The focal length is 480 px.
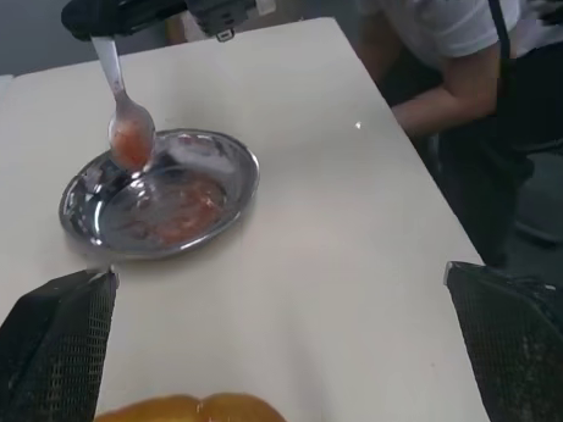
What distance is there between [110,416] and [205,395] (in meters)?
0.052

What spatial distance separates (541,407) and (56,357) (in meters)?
0.072

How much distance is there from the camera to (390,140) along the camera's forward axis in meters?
0.395

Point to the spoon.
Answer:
(115,87)

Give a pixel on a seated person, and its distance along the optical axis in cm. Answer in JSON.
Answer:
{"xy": [463, 28], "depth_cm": 73.8}

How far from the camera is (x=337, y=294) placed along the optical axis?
11.30 inches

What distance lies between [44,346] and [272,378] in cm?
20.1

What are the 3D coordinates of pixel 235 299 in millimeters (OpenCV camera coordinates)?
(-28, 54, 289)

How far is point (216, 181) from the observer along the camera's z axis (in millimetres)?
364

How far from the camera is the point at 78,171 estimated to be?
15.26 inches

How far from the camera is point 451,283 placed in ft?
0.331

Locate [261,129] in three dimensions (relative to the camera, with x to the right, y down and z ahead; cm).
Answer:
(-1.8, -6.8, 41.6)

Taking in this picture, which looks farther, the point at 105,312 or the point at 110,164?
the point at 110,164

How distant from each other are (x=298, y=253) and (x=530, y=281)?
0.767 ft

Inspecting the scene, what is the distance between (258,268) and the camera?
0.305 meters

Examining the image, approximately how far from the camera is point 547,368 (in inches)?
2.81

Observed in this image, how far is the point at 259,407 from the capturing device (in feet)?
0.669

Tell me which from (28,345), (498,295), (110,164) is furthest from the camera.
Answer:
(110,164)

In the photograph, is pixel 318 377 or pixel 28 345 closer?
pixel 28 345
